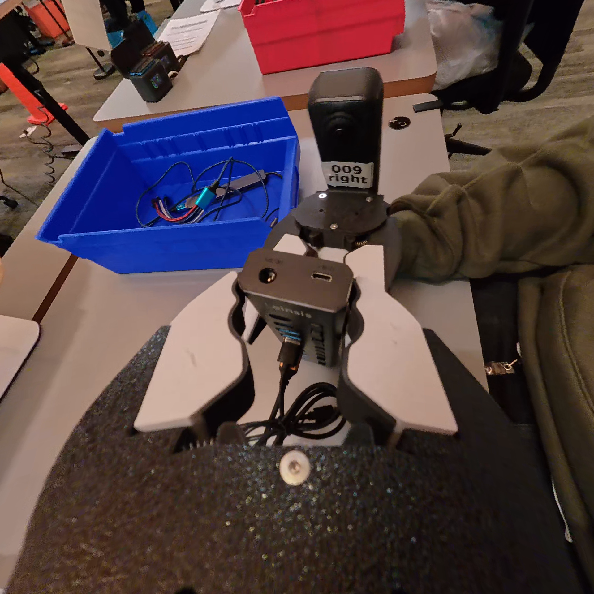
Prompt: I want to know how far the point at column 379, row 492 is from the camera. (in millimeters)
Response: 46 millimeters

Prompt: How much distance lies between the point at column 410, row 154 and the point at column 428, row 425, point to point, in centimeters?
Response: 43.0 centimeters

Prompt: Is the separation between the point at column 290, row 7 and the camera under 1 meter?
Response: Yes

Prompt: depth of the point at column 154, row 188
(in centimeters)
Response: 44.9 centimeters

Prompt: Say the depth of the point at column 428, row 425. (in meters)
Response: 0.060 meters

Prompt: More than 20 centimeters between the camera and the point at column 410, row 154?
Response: Yes

